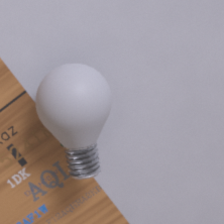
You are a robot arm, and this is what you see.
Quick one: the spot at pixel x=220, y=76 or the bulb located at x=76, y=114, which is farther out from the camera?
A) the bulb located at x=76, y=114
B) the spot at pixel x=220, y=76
B)
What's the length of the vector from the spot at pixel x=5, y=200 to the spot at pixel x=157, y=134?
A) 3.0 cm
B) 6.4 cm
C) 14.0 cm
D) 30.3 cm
C)
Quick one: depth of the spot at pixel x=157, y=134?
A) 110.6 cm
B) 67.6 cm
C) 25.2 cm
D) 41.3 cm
D)
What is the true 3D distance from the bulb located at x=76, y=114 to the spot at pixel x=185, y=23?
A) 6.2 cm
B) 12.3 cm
B)
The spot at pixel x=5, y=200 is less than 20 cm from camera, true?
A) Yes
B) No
B)
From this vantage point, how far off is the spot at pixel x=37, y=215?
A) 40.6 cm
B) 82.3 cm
A)
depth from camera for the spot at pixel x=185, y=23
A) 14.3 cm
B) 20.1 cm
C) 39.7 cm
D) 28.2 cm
C)
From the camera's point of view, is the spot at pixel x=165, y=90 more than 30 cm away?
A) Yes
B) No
A)
